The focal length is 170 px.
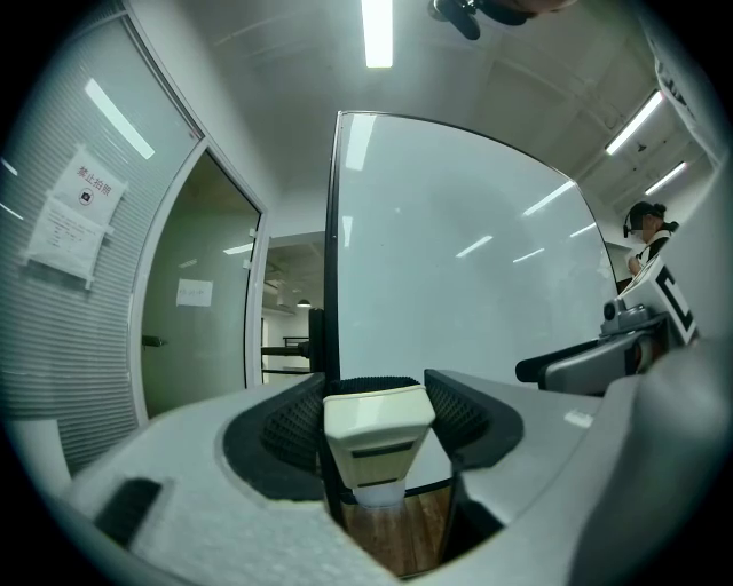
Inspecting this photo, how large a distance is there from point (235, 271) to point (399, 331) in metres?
1.568

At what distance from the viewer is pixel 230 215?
1156mm

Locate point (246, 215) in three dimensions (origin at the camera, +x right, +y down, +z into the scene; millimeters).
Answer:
(-1144, -716, 1341)

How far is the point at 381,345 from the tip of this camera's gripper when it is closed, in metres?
0.129

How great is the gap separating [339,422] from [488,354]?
0.934ft

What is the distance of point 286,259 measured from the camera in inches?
109.26

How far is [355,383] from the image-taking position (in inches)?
3.12

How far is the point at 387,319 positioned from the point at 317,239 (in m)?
1.685

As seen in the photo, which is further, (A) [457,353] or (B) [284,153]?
(B) [284,153]

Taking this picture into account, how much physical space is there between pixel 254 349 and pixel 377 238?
1543mm

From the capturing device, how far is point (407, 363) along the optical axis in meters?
0.233

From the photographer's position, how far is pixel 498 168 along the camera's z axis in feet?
1.185

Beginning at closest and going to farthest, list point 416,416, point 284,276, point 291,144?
point 416,416 < point 291,144 < point 284,276

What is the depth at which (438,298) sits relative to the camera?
0.850ft

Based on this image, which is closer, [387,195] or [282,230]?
[387,195]

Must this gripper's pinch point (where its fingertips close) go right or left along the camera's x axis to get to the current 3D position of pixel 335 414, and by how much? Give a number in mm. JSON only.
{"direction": "left", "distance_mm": 23}

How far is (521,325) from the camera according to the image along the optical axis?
10.35 inches

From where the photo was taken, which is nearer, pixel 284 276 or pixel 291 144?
pixel 291 144

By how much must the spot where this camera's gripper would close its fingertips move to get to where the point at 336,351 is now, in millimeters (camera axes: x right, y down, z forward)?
(-53, 29, 117)

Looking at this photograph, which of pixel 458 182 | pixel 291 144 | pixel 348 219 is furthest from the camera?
pixel 291 144

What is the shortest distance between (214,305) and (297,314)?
2102mm

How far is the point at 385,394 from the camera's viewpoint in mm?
72

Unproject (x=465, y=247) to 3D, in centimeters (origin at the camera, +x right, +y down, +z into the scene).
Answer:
(17.4, -8.1, 28.5)

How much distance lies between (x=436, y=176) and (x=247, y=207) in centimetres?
173.7

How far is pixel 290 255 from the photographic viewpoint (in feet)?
8.886

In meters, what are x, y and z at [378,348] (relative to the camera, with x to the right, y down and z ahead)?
(0.013, 0.079, 0.235)

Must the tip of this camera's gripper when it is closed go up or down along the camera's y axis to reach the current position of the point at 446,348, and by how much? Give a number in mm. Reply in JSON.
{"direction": "down", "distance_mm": 32}
